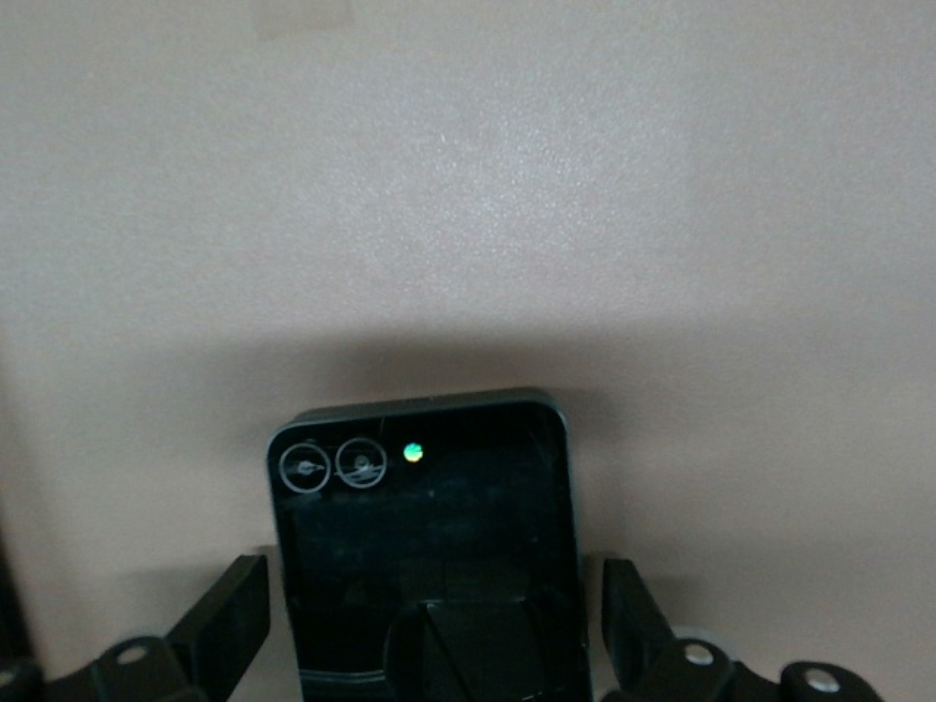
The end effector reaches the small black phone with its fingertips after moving 1 mm to the left, 28 mm up and 28 mm back.
